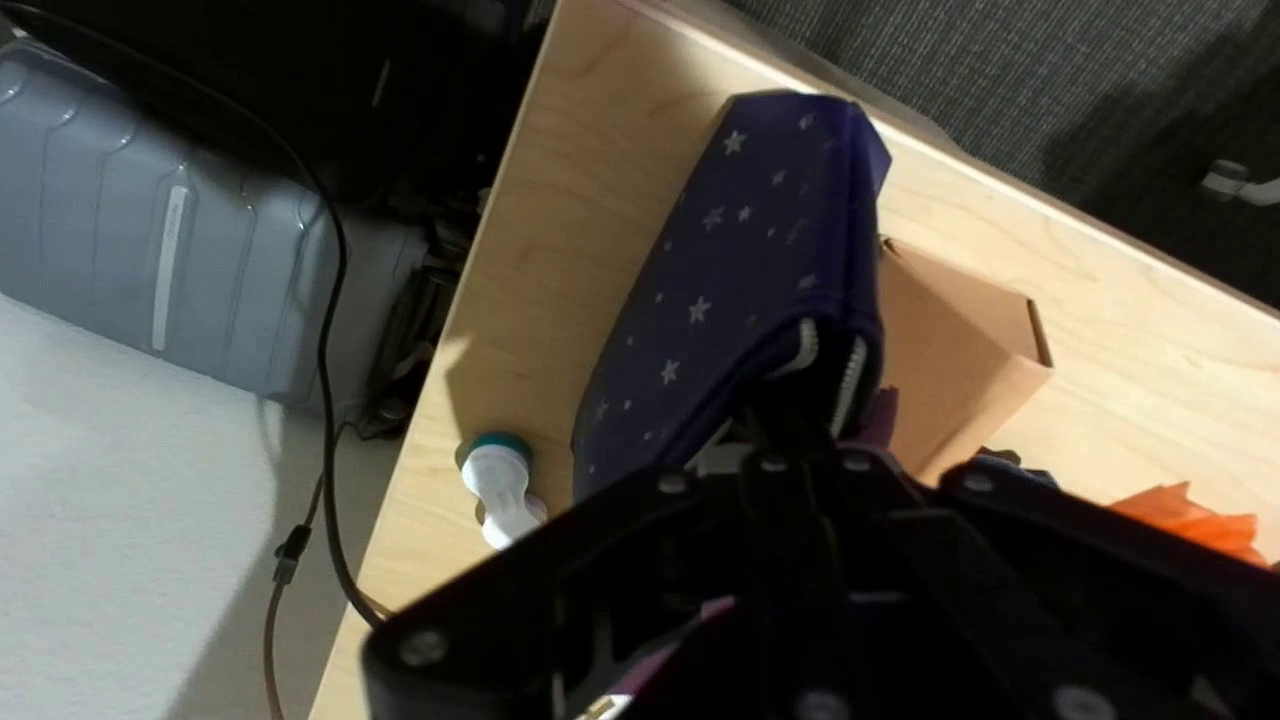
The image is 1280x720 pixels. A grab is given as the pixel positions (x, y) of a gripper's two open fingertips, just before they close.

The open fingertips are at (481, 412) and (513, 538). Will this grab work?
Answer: Yes

